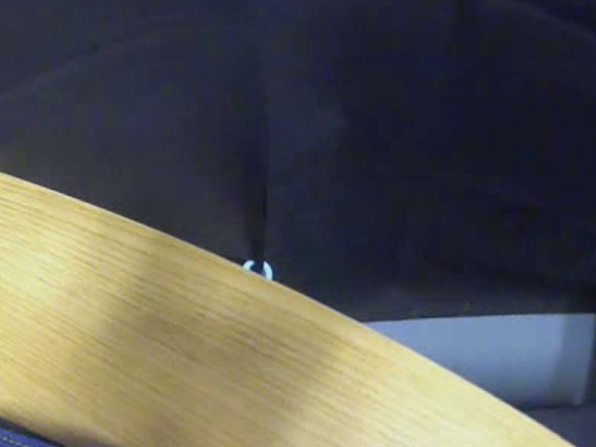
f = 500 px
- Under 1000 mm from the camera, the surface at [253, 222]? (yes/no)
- yes
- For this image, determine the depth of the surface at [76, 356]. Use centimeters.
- approx. 14.7 cm
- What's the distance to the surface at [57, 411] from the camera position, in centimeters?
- approx. 13.4 cm
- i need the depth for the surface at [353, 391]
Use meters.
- approx. 0.150 m
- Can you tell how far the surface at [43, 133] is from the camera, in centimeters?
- approx. 38.3 cm
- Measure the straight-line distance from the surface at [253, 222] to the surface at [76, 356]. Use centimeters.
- approx. 48.4 cm
